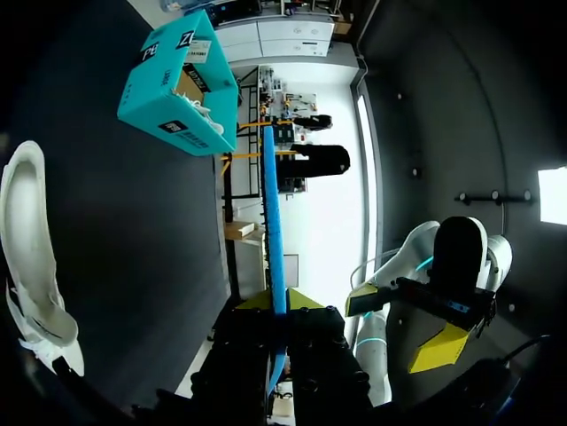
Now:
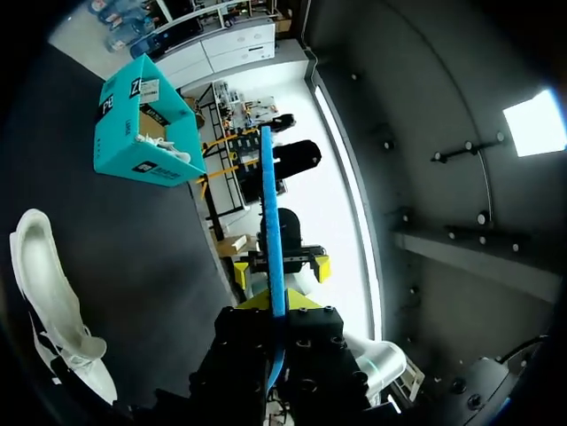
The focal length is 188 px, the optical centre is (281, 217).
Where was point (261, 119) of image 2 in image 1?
[299, 113]
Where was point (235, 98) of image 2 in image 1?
[277, 86]
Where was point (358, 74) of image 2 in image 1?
[404, 94]
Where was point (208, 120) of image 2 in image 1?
[246, 101]
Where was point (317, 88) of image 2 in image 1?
[361, 98]
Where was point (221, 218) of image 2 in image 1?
[234, 201]
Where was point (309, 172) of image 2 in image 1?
[334, 178]
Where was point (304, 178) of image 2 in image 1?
[327, 183]
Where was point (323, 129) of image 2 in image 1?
[357, 139]
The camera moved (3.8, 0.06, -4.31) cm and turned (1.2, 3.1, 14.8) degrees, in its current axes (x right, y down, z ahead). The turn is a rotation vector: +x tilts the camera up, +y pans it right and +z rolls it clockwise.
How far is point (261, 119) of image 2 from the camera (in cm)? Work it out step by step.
Match in image 1: (299, 113)
Lens distortion: too large to triangulate
Depth by eye ≈ 313.1 cm
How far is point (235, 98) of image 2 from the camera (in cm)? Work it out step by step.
Match in image 1: (277, 86)
Lens distortion: too large to triangulate
Depth by eye ≈ 295.0 cm
